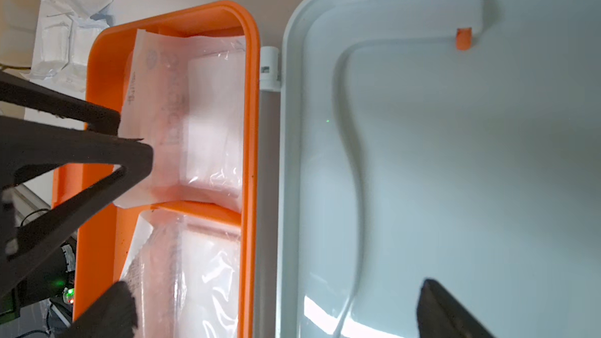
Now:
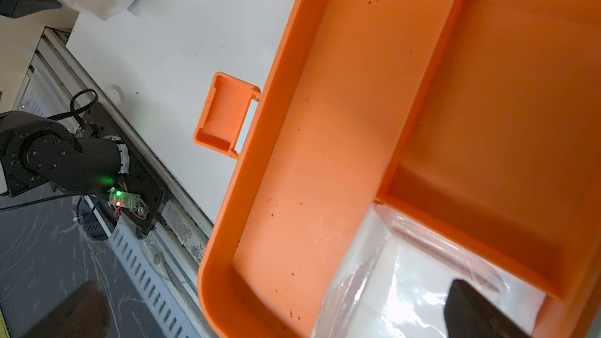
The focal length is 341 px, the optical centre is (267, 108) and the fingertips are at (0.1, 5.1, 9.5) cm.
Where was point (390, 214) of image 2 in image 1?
[176, 217]
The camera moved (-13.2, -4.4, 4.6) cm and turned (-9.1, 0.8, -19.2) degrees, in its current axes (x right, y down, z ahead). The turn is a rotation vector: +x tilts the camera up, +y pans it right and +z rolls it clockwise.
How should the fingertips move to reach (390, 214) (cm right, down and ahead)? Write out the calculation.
In image 1: (176, 217)
Lens distortion: small
Without the rotation = (176, 217) rotated by (9.1, -0.8, 19.2) degrees = (153, 126)
Parallax in x = 153 - 390 = -237 px
Pixels from centre = 153 - 267 = -114 px
Depth = (focal length * move right - pixels from centre * move ahead) / parallax = (341 * (-13.2) - (-114) * 4.6) / (-237) = (-4501.2 - (-524.4)) / (-237) = -3976.8 / (-237) = 16.8 cm
Right of the camera ≈ 6.0 cm
Down from the camera ≈ 4.9 cm
From the fingertips = (right, down, depth) - fingertips = (6.0, 4.9, 16.8) - (0.1, 5.1, 9.5) = (5.9, -0.2, 7.3) cm
Between the fingers? no
